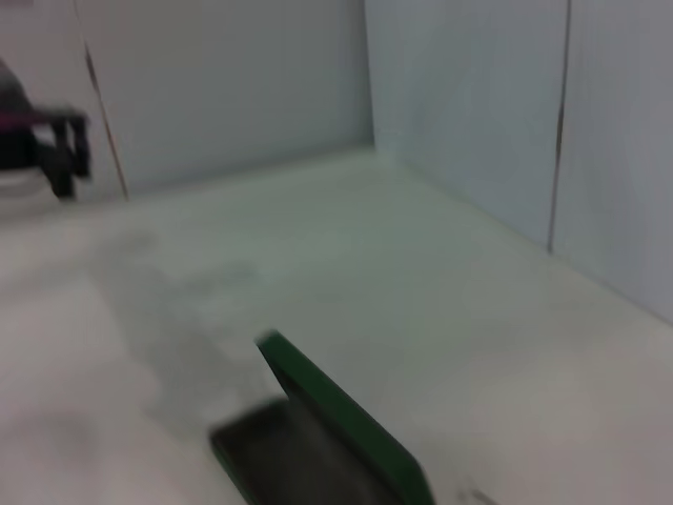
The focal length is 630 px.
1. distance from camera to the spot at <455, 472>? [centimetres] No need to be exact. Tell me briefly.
Measured from the camera, the spot at <455, 472> is 44 centimetres away.
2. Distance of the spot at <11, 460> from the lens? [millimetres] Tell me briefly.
In this image, the depth of the spot at <11, 460> is roughly 460 millimetres.
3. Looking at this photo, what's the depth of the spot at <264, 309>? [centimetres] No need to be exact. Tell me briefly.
The estimated depth of the spot at <264, 309> from the camera is 61 centimetres.
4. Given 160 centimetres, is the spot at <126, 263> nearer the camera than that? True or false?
true
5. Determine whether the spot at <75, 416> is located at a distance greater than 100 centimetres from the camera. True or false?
false
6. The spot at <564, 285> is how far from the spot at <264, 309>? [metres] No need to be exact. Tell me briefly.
Taking depth into account, the spot at <264, 309> and the spot at <564, 285> are 0.30 metres apart.
